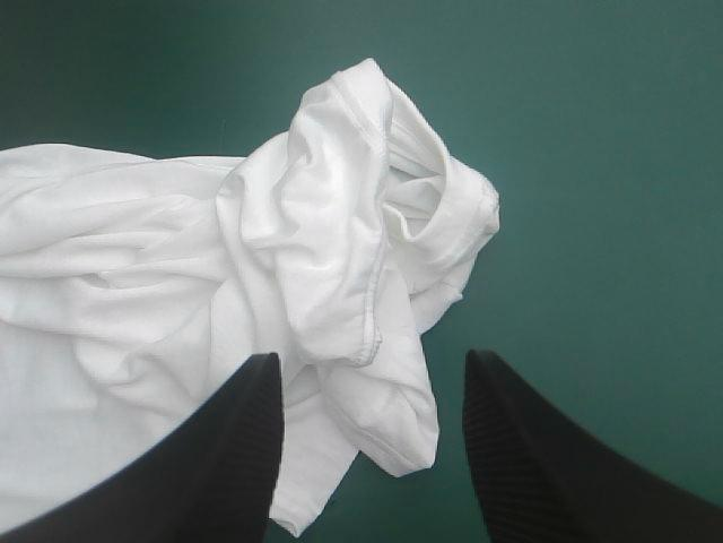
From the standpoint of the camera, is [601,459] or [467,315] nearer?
[601,459]

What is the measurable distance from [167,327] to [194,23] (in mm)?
191

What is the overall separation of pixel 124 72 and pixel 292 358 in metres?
0.21

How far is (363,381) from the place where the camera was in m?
0.30

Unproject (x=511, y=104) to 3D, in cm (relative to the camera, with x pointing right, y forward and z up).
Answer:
(9.2, 34.0, 8.5)

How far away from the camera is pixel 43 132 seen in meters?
0.35

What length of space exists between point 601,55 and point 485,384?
302 mm

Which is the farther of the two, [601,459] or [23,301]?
[23,301]

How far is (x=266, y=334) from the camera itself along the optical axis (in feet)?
1.03

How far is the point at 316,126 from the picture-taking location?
0.29 meters

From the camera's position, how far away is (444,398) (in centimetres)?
32.3

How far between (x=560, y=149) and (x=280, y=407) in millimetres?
272

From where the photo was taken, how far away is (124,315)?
33.5 centimetres

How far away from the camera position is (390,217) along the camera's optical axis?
0.33 m

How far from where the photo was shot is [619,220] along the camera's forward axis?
0.33 metres

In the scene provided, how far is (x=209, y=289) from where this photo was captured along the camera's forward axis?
0.34 meters

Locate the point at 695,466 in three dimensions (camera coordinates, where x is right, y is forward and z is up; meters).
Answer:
(0.185, 0.311, -0.122)

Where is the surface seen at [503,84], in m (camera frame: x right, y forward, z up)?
(0.087, 0.342, 0.098)

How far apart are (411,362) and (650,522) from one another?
246 millimetres

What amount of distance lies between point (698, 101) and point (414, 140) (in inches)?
6.72
